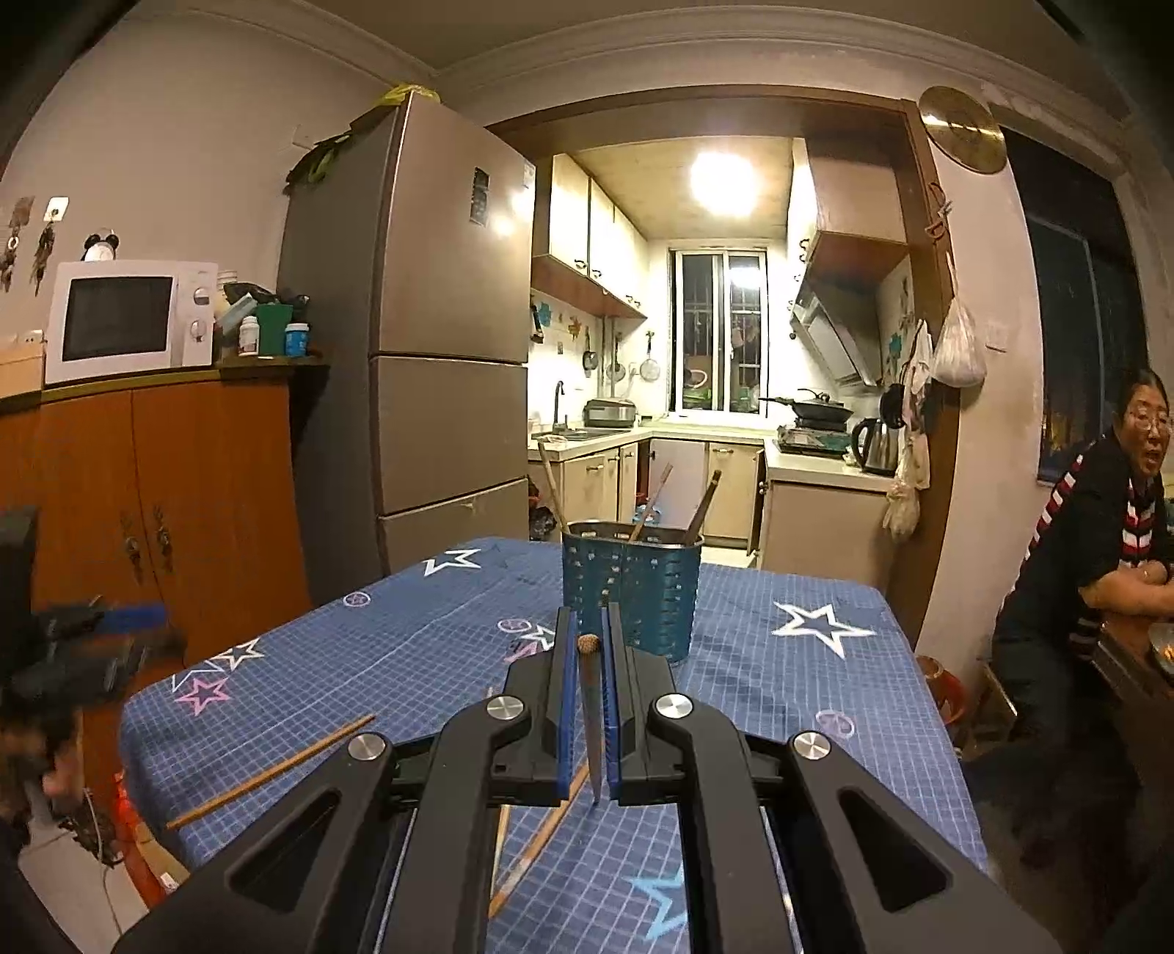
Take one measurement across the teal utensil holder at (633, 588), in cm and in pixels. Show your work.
Physical span ≈ 14.3 cm
Edge pixels: (562, 583), (695, 597)
Span in pixels = √((695 − 562)² + (597 − 583)²) = 134 px
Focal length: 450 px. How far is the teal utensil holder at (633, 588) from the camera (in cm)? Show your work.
Depth = focal length × physical span / span in pixels = 450 × 14.3 / 134 = 48.0 cm
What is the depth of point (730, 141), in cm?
158.1
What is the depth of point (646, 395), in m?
3.479
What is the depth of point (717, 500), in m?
2.993
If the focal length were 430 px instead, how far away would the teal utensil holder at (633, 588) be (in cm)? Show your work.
Depth = focal length × physical span / span in pixels = 430 × 14.3 / 134 = 45.9 cm
